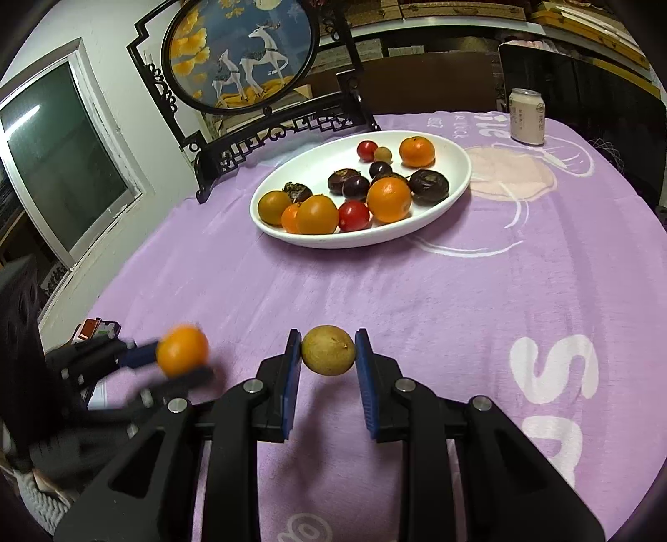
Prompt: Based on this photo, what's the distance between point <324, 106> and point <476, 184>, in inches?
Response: 13.5

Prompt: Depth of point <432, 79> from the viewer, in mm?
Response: 767

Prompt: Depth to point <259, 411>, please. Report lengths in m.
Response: 0.071

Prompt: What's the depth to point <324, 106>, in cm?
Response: 43.2

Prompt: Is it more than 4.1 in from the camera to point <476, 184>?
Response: Yes

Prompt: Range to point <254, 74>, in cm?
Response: 36.5

